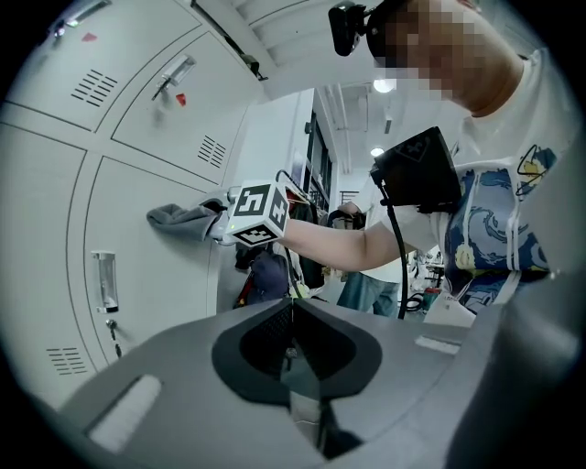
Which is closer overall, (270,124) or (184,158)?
(184,158)

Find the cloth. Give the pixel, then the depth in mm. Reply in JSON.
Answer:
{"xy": [182, 218], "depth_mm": 201}

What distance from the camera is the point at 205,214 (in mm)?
220

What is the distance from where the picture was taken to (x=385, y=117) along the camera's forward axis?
10.346ft

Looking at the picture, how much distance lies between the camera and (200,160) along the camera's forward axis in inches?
10.17

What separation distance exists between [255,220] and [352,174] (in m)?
6.640

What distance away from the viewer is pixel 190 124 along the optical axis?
21.3 centimetres

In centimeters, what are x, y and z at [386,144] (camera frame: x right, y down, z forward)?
(359.2, -340.9, 419.7)

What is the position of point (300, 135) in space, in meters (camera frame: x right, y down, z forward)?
(0.112, -1.507, 1.875)

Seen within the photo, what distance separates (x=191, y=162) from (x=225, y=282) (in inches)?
35.76

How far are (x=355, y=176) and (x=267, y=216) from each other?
259.59 inches

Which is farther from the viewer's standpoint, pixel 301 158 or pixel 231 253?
pixel 301 158

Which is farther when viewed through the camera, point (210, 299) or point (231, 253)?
point (231, 253)

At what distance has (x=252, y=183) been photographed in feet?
0.673

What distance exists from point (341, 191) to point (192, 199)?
19.814 feet

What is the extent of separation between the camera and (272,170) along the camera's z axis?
1.349 m

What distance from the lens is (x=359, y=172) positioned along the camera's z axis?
219.55 inches

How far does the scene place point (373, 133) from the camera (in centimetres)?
393.1
